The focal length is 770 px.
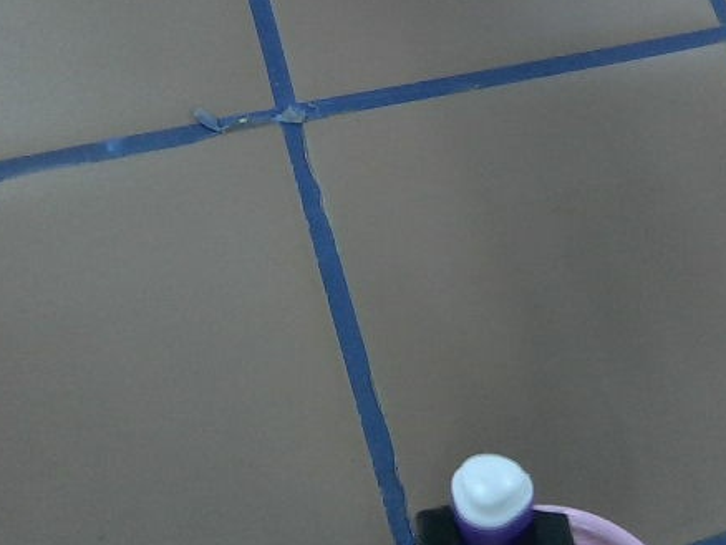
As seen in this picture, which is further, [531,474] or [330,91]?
[330,91]

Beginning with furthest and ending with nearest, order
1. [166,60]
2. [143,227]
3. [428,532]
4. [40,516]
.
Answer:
1. [166,60]
2. [143,227]
3. [40,516]
4. [428,532]

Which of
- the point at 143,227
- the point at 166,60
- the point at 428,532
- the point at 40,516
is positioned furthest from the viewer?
the point at 166,60

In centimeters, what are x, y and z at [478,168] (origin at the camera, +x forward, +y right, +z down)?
(36.0, 5.4, -4.9)

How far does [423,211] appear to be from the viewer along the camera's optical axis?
1.151 ft

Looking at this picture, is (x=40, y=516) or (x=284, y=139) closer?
(x=40, y=516)

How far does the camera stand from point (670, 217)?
358 millimetres

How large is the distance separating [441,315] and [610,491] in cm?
10.3

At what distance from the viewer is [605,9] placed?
0.397m

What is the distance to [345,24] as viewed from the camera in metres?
0.382

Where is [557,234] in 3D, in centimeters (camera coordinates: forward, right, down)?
(35.1, 9.0, -1.8)

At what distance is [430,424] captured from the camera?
0.318 m

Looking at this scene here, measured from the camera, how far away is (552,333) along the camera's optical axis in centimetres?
33.5

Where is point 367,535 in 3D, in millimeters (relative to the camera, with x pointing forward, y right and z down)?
(302, 2, 104)

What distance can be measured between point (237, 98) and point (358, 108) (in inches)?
2.20

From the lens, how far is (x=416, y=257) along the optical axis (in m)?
0.343

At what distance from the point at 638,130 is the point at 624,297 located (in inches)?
3.54

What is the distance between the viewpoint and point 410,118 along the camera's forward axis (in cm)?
36.7

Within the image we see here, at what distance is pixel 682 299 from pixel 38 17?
1.066ft

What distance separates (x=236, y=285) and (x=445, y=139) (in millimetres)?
119

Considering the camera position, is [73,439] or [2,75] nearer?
[73,439]

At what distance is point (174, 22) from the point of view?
0.376 m

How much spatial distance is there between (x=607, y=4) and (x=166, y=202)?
24.7 cm
